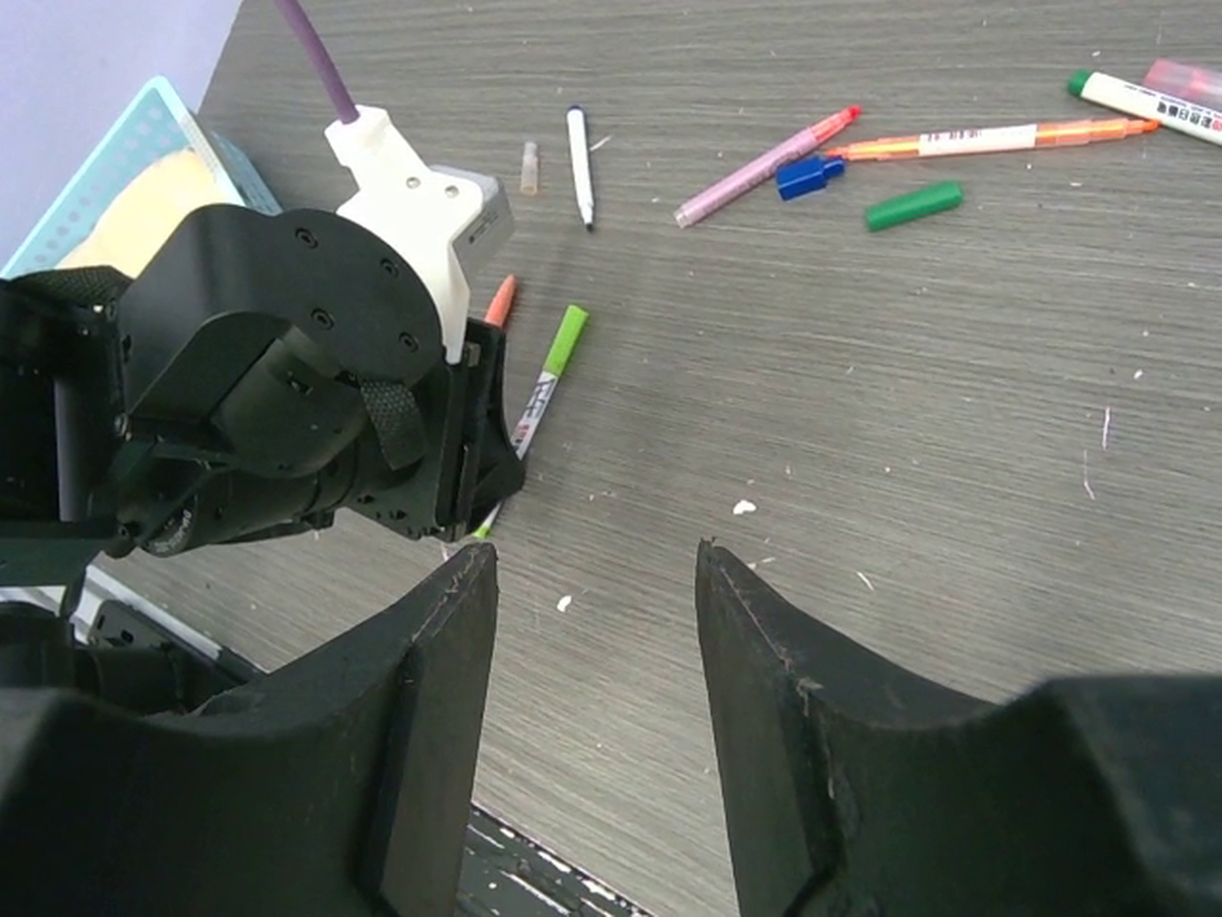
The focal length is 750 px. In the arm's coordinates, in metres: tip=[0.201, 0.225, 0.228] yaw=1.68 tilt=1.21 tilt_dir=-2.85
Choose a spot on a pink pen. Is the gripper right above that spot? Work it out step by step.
Pink pen: at (812, 138)
Spot straight below the gripper: (807, 631)
Error right in the image ~ 0.026 m
Error up in the image ~ 0.242 m
Image right, in the arm's axes = (cos(yaw), sin(yaw)) = (cos(1.68), sin(1.68)) = (-0.109, 0.994)
Image up, in the arm's axes = (-sin(yaw), cos(yaw)) = (-0.994, -0.109)
Move = error right * image right + error up * image up = 0.026 * (-0.109, 0.994) + 0.242 * (-0.994, -0.109) = (-0.243, -0.001) m
Goal = tip + move = (0.201, 0.225) + (-0.243, -0.001) = (-0.042, 0.224) m
Length of the move = sqrt((-0.243)**2 + (-0.001)**2) = 0.243 m
Lined up (within 0.02 m)? 0.243 >= 0.02, so no
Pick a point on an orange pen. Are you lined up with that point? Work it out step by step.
Orange pen: at (1072, 132)
Spot straight below the gripper: (807, 631)
Error right in the image ~ 0.135 m
Error up in the image ~ 0.207 m
Image right, in the arm's axes = (cos(yaw), sin(yaw)) = (cos(1.68), sin(1.68)) = (-0.109, 0.994)
Image up, in the arm's axes = (-sin(yaw), cos(yaw)) = (-0.994, -0.109)
Move = error right * image right + error up * image up = 0.135 * (-0.109, 0.994) + 0.207 * (-0.994, -0.109) = (-0.220, 0.112) m
Goal = tip + move = (0.201, 0.225) + (-0.220, 0.112) = (-0.019, 0.337) m
Length of the move = sqrt((-0.220)**2 + 0.112**2) = 0.247 m
Lined up (within 0.02 m)? 0.247 >= 0.02, so no
